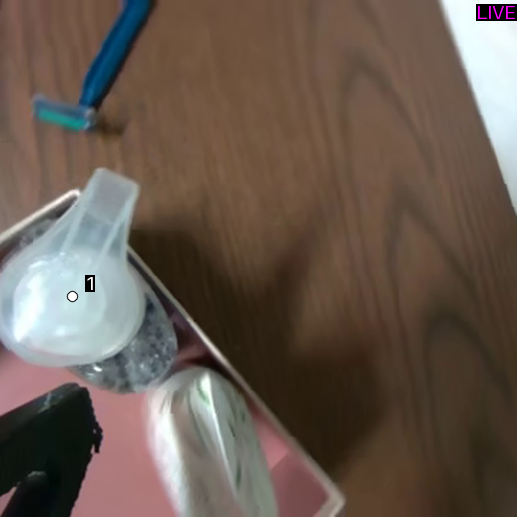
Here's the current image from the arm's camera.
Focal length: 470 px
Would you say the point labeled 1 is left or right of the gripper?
Compared with the jaws, the point labeled 1 is off to the left.
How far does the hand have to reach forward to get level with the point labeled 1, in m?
Only counting the approach direction, the point labeled 1 is forward of the fingertip plane by 0.070 metres.
